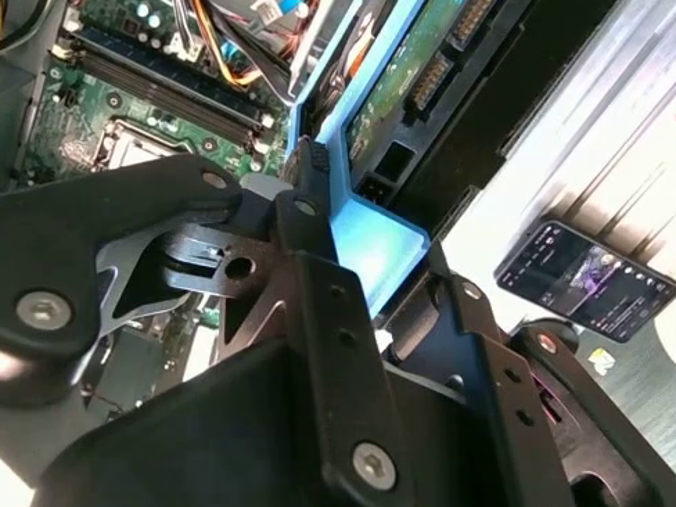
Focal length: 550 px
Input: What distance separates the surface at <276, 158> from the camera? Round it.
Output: 16 in.
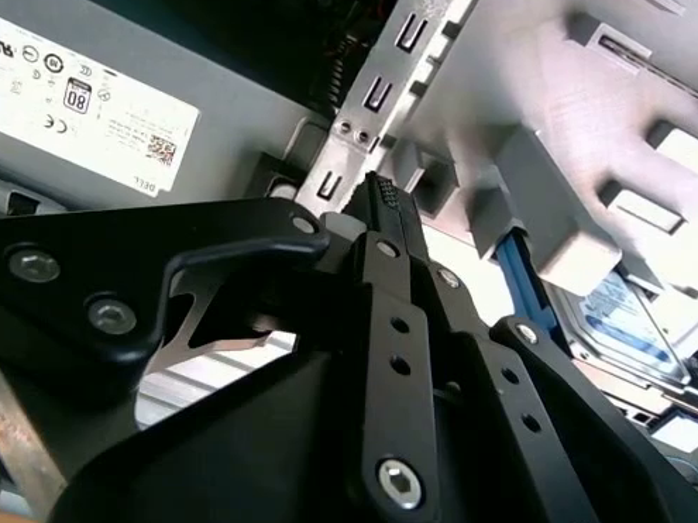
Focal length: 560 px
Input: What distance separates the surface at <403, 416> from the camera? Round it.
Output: 3 in.
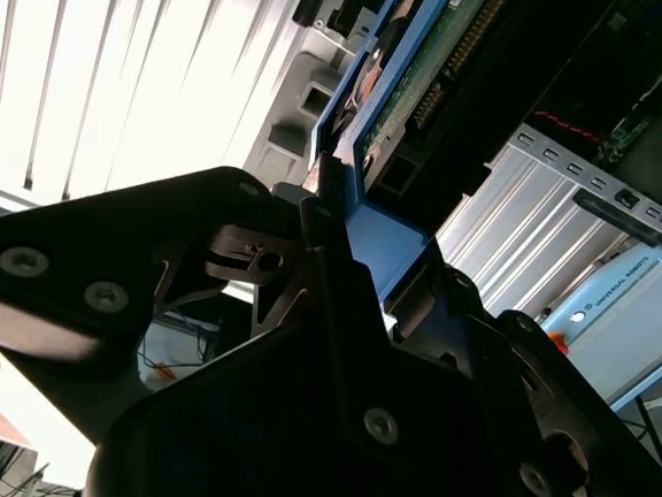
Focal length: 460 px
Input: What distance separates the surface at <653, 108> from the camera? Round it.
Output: 17 in.
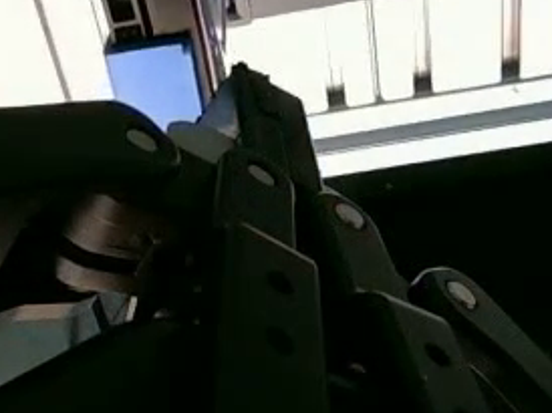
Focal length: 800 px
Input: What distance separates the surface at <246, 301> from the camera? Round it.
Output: 3 in.
